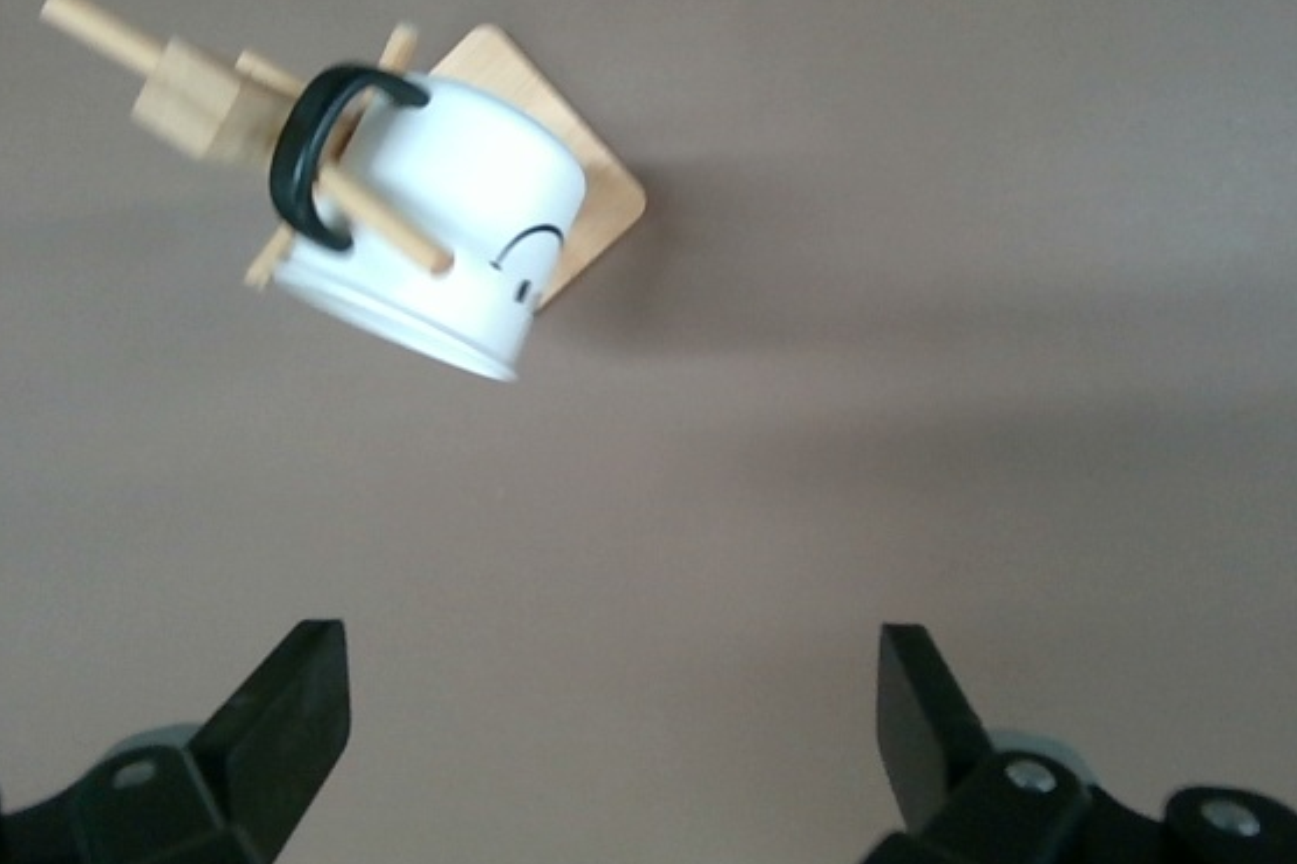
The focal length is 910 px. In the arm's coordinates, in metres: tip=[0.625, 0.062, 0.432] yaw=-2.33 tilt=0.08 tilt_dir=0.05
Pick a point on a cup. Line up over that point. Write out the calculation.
Cup: at (455, 159)
Going straight down, the gripper lands at: (697, 405)
Error right in the image ≈ -0.069 m
Error up in the image ≈ 0.118 m
Image right, in the arm's axes = (cos(yaw), sin(yaw)) = (cos(-2.33), sin(-2.33)) = (-0.688, -0.725)
Image up, in the arm's axes = (-sin(yaw), cos(yaw)) = (0.725, -0.688)
Move = error right × image right + error up × image up = -0.069 × (-0.688, -0.725) + 0.118 × (0.725, -0.688) = (0.133, -0.031) m
Goal = tip + move = (0.625, 0.062) + (0.133, -0.031) = (0.758, 0.031) m
Length of the move = √(0.133² + (-0.031)²) = 0.137 m
Lined up to begin with (within 0.02 m)? 0.137 ≥ 0.02, so no
